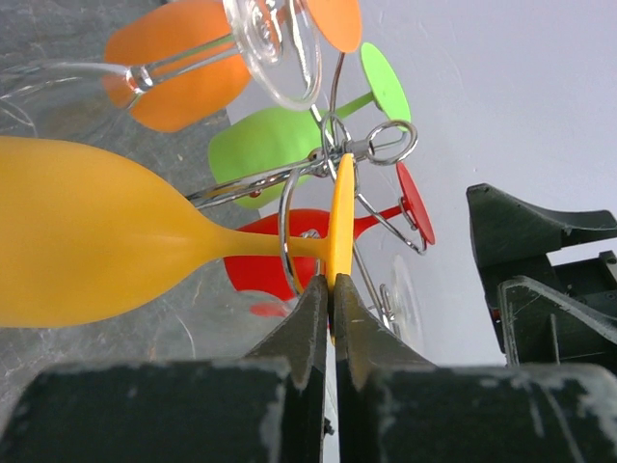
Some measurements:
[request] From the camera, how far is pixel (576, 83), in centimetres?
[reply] It's roughly 53.9 centimetres from the lens.
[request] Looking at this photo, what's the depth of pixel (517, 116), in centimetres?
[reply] Estimated at 57.9 centimetres.
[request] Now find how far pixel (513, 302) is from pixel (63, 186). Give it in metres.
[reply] Around 0.202 metres, point to point.
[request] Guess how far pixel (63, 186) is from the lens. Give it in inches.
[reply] About 5.9 inches from the camera.
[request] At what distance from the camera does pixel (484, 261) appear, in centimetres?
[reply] Pixel (484, 261) sits about 29.4 centimetres away.
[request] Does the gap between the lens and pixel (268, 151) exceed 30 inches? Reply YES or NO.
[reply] NO
